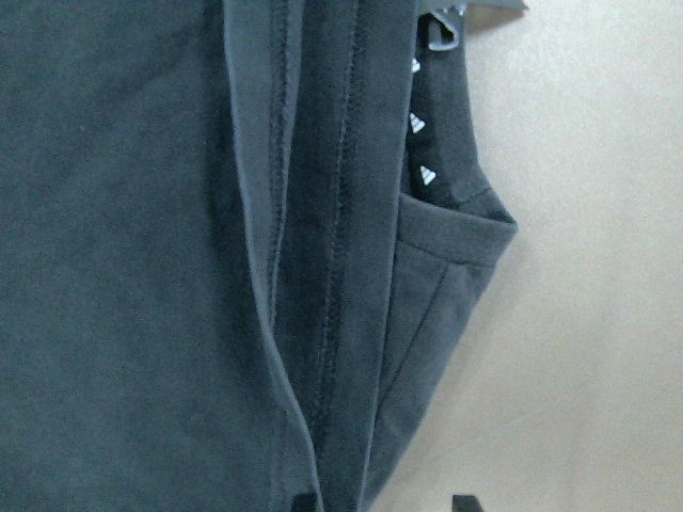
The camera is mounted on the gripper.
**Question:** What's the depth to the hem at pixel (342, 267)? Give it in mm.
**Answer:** 164 mm

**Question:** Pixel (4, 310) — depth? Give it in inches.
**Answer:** 6.3 in

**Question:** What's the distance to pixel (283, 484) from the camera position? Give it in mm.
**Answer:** 159 mm

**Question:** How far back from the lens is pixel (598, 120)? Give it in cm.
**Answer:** 18.0 cm

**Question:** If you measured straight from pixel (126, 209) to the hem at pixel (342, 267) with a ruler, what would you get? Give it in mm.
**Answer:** 74 mm

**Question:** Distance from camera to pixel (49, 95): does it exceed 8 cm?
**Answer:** Yes

